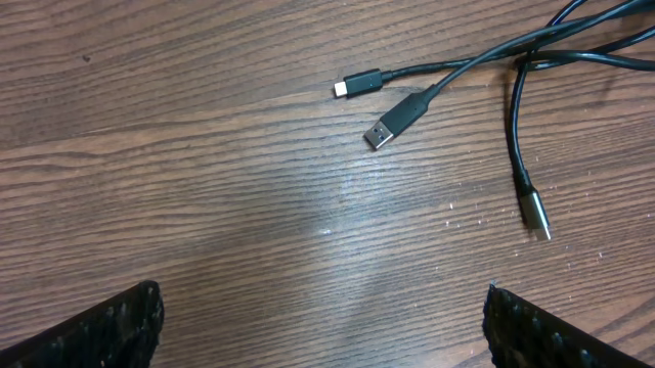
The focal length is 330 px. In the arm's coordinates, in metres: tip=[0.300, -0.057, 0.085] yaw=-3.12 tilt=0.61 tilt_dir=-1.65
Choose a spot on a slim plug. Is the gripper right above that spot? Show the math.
Slim plug: at (357, 84)
Going straight down, the gripper lands at: (314, 269)
Offset right in the image ≈ 0.024 m
Offset up in the image ≈ 0.107 m
Image right, in the arm's axes = (cos(yaw), sin(yaw)) = (cos(-3.12), sin(-3.12)) = (-1.000, -0.022)
Image up, in the arm's axes = (-sin(yaw), cos(yaw)) = (0.022, -1.000)
Move = offset right × image right + offset up × image up = 0.024 × (-1.000, -0.022) + 0.107 × (0.022, -1.000) = (-0.022, -0.108) m
New position = tip + move = (0.300, -0.057) + (-0.022, -0.108) = (0.278, -0.165) m
Distance to move = √((-0.022)² + (-0.108)²) = 0.110 m
Lined up (within 0.02 m)? 0.110 ≥ 0.02, so no
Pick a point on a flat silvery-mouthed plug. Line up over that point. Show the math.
Flat silvery-mouthed plug: at (394, 121)
Going straight down, the gripper lands at: (314, 269)
Offset right in the image ≈ 0.045 m
Offset up in the image ≈ 0.085 m
Image right, in the arm's axes = (cos(yaw), sin(yaw)) = (cos(-3.12), sin(-3.12)) = (-1.000, -0.022)
Image up, in the arm's axes = (-sin(yaw), cos(yaw)) = (0.022, -1.000)
Move = offset right × image right + offset up × image up = 0.045 × (-1.000, -0.022) + 0.085 × (0.022, -1.000) = (-0.043, -0.086) m
New position = tip + move = (0.300, -0.057) + (-0.043, -0.086) = (0.257, -0.143) m
Distance to move = √((-0.043)² + (-0.086)²) = 0.096 m
Lined up before moving (within 0.02 m)? 0.096 ≥ 0.02, so no
